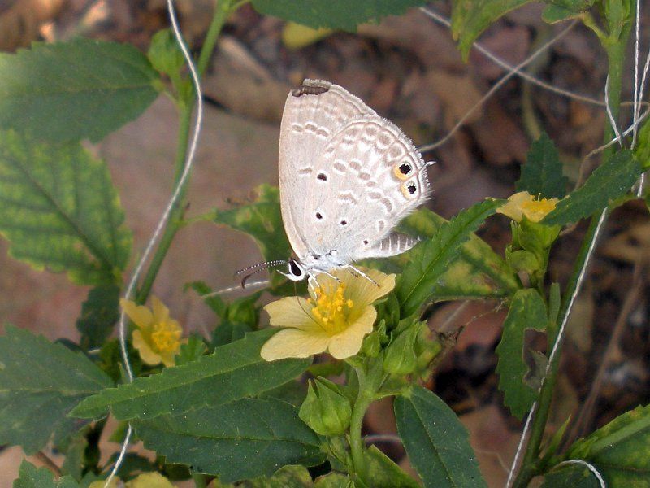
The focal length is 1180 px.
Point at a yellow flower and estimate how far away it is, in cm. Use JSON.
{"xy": [327, 316], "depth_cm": 12.4}
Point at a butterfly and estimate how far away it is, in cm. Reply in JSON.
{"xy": [343, 180], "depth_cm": 13.4}
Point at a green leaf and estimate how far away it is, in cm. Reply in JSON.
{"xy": [197, 382], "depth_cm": 11.3}
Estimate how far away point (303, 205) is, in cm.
13.5
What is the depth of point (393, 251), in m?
0.129
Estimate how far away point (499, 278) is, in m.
0.130
